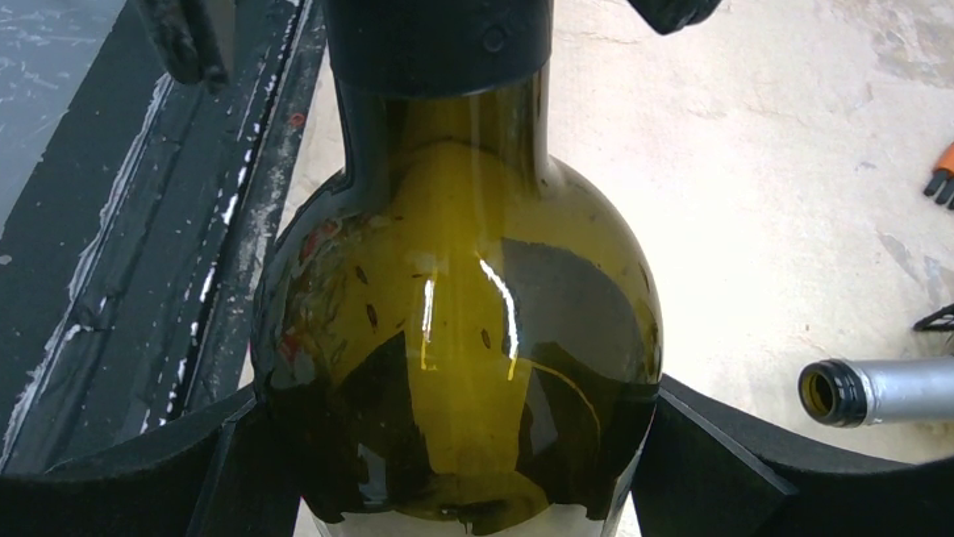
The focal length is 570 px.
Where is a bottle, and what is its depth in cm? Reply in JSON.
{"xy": [458, 332], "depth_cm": 8.2}
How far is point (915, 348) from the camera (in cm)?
31.9
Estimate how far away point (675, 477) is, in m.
0.099
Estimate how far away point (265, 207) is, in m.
0.326
